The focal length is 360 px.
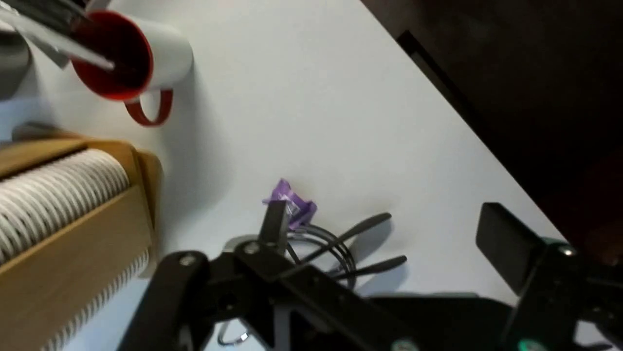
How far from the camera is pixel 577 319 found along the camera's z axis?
0.081 m

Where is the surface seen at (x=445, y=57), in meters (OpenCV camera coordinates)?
(0.458, -0.416, 1.243)

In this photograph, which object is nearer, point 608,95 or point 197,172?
point 197,172

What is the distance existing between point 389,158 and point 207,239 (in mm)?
308

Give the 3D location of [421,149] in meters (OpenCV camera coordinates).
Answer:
(0.142, -0.036, 0.471)

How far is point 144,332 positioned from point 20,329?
358 mm

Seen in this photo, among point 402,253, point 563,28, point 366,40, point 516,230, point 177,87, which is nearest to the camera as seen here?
point 516,230

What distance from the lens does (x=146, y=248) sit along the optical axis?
53.2 cm

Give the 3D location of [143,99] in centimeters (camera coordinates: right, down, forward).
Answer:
(-23.4, -10.6, 49.1)

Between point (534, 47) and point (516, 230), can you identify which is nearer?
point (516, 230)

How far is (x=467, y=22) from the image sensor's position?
119.6 cm

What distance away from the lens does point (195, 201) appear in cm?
54.2

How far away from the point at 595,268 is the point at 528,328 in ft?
0.191

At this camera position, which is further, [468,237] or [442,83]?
[442,83]

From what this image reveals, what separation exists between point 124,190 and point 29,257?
0.544ft

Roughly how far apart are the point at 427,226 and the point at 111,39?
1.487 feet

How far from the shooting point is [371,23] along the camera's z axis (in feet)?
1.396

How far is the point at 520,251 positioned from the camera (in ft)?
0.422

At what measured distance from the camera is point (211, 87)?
477 mm

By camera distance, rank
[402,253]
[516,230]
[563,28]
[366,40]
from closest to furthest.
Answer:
[516,230], [366,40], [402,253], [563,28]

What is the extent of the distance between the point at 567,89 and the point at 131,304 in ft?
4.690

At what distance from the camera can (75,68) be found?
375 mm

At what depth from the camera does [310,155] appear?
49.3cm
